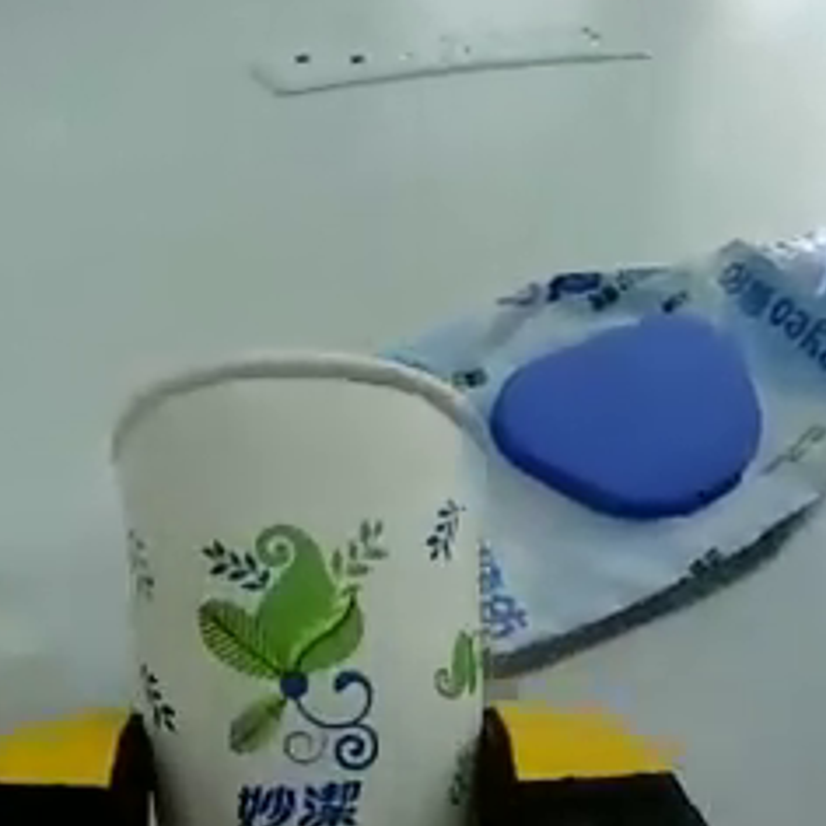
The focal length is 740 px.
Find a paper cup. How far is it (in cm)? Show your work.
Pixel: (306, 484)
Edge pixels: (136, 650), (478, 620)
Span in the image = sqrt((478 - 136)^2 + (650 - 620)^2) = 343 px
True span: about 4.9 cm
Distance = focal length * true span / span in the image = 740 * 4.9 / 343 = 10.6 cm
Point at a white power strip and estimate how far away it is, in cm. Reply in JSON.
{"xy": [306, 68], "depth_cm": 41.1}
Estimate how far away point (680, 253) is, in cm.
30.7
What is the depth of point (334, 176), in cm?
33.5
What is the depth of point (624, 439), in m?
0.225
